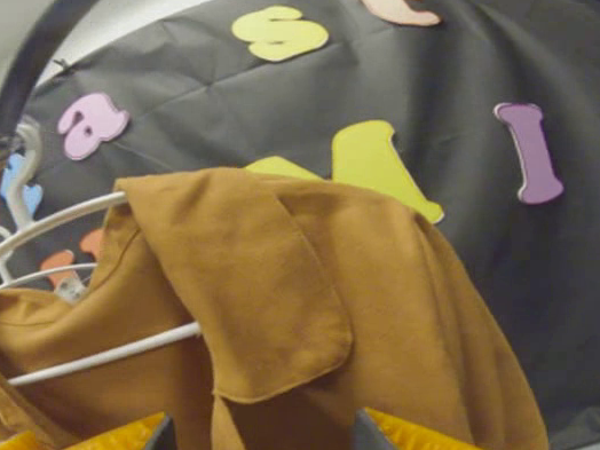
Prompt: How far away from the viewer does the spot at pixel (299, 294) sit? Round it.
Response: 19 centimetres

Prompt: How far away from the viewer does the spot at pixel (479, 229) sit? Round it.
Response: 81 centimetres

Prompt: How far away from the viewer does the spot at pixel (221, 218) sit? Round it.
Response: 19 centimetres

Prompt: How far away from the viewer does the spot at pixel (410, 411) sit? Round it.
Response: 17 centimetres

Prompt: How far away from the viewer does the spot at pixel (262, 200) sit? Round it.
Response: 20 centimetres

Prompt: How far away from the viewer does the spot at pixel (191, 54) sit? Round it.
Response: 92 centimetres

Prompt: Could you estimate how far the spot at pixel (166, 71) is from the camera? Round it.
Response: 95 centimetres

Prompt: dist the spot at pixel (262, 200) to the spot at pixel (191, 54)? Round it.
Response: 93 centimetres

